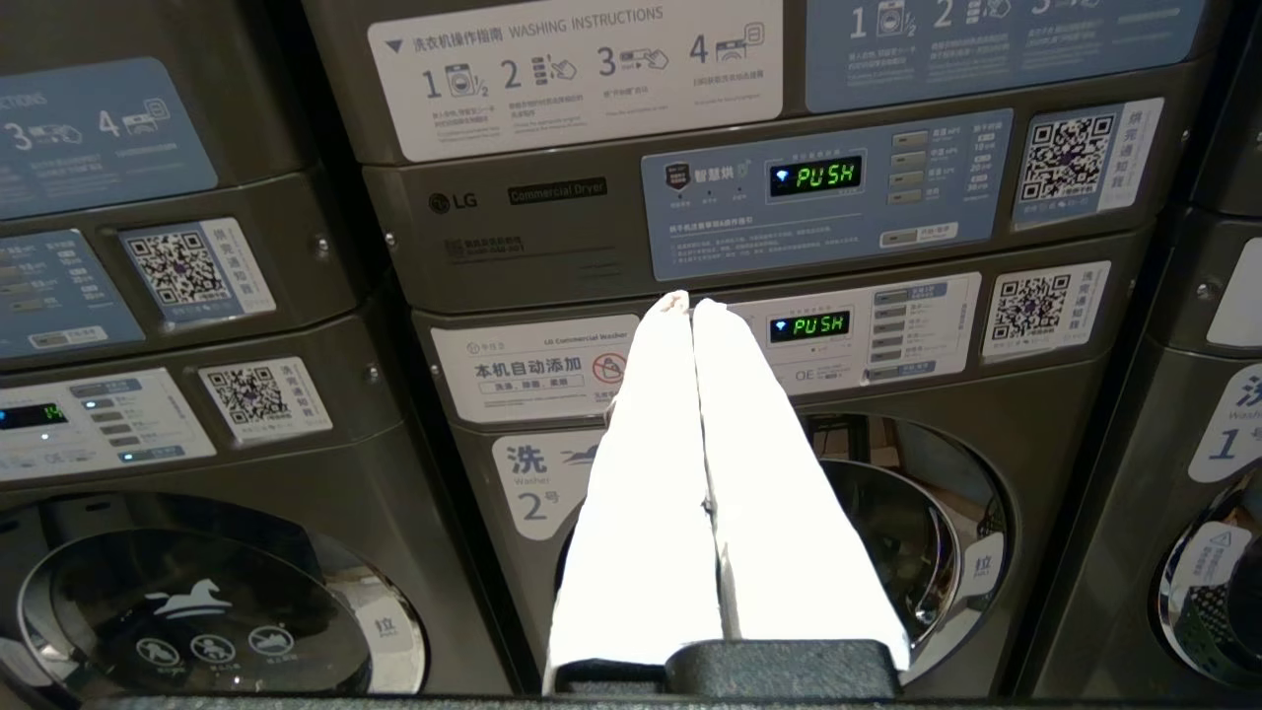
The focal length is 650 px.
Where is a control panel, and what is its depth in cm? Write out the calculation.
Location: (829, 187)
Edges: (648, 220), (1001, 174)
Span in the image = √((1001 − 648)² + (220 − 174)²) = 356 px
True span ≈ 27.7 cm
Depth = focal length × true span ÷ span in the image = 650 × 27.7 ÷ 356 = 50.6 cm
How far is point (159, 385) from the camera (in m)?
0.594
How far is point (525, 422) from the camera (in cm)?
62.2
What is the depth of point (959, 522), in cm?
71.9
